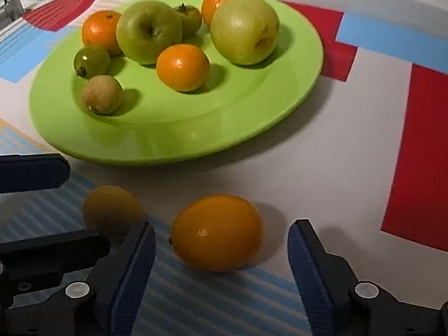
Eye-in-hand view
Is it correct to say that the orange at <217, 234> sits nearer to the camera than the big green apple at <150, 26>?
yes
Which of the orange at <217, 234> or the big green apple at <150, 26> would a ball rolled straight from the camera at constant speed take longer to hit, if aimed at each in turn?
the big green apple
Treating the image as a 2D array with row 0 at the bottom, is the big green apple at <150, 26> in a lower-numbered row than the orange at <217, 234>?
no
